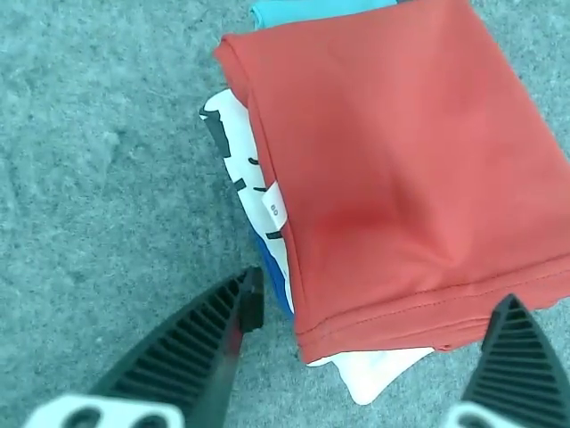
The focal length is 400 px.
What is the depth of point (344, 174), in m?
0.180
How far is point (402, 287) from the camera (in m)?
0.182
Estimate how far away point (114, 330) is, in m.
0.223
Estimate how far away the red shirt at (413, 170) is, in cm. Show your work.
Physical span ≈ 13.3 cm
Edge pixels: (286, 207), (549, 132)
Apparent span = sqrt((549 - 286)^2 + (207 - 132)^2) = 273 px
Distance from the camera = focal length * physical span / apparent span = 400 * 13.3 / 273 = 19.5 cm
